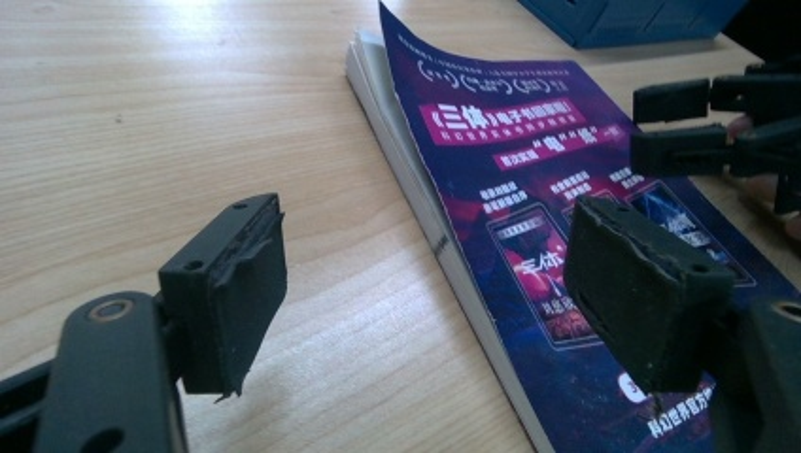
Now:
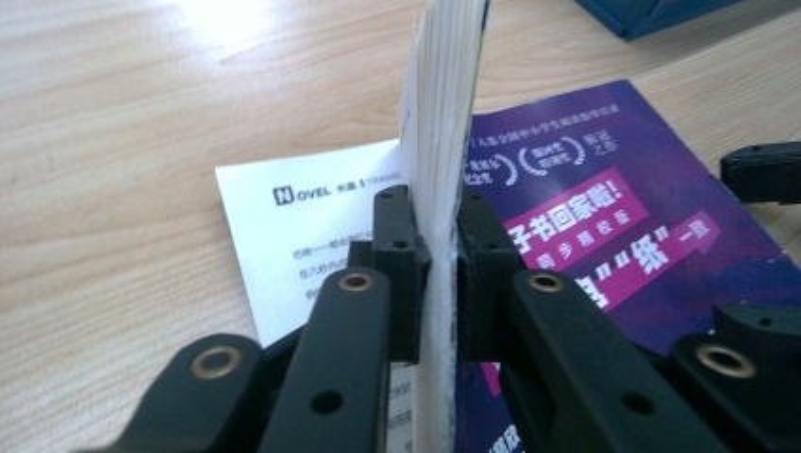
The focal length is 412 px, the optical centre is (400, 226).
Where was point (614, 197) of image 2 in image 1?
[567, 109]
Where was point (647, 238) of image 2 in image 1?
[585, 129]
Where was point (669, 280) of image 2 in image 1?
[597, 148]
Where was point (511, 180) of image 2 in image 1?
[508, 91]
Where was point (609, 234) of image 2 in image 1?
[564, 123]
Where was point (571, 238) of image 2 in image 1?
[544, 121]
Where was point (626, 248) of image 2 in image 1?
[574, 130]
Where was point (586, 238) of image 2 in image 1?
[552, 122]
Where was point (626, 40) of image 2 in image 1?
[575, 49]
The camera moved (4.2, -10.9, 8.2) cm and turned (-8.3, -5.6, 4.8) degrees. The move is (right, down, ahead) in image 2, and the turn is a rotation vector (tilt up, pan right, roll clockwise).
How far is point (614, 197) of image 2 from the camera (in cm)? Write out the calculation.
Same point in image 1: (567, 109)
Lens distortion: small
Corrected for the turn = (567, 109) rotated by (8.3, 5.6, -4.8) degrees = (613, 17)
Shift in y = 17 − 197 = -180 px
Pixels from centre = 17 − 226 = -209 px
Depth = (focal length × move down − pixels from centre × move ahead) ÷ shift = (412 × (-10.9) − (-209) × 8.2) ÷ (-180) = (-4490.8 − (-1713.8)) ÷ (-180) = -2777 ÷ (-180) = 15.4 cm
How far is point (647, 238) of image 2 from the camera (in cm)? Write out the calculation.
Same point in image 1: (585, 129)
Lens distortion: small
Corrected for the turn = (585, 129) rotated by (8.3, 5.6, -4.8) degrees = (634, 37)
Shift in y = 37 − 238 = -201 px
Pixels from centre = 37 − 226 = -189 px
Depth = (focal length × move down − pixels from centre × move ahead) ÷ shift = (412 × (-10.9) − (-189) × 8.2) ÷ (-201) = (-4490.8 − (-1549.8)) ÷ (-201) = -2941 ÷ (-201) = 14.6 cm
